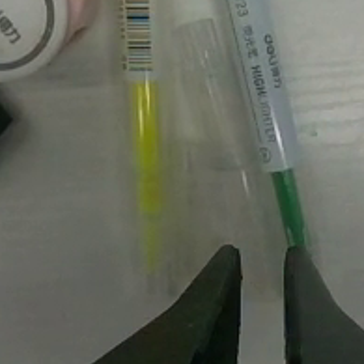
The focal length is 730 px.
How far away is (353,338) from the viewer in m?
0.097

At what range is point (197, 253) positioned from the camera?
17.6 centimetres

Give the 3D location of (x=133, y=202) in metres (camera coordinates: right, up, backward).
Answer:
(-0.011, -0.005, -0.173)

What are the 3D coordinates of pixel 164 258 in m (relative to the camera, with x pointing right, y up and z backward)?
(-0.004, -0.018, -0.175)

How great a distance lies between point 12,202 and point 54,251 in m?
0.015

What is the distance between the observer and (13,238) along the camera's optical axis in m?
0.177

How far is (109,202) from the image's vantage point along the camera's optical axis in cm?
17.4

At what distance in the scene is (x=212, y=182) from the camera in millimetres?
171

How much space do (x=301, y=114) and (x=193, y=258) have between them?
0.043 m

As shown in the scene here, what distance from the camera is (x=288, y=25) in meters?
0.162

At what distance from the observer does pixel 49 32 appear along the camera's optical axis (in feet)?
0.455

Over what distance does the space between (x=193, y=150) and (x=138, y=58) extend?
2.5 centimetres

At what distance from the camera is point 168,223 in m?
0.174

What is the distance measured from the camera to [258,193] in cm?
17.1

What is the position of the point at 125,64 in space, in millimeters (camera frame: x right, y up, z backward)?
(-12, 25, -160)
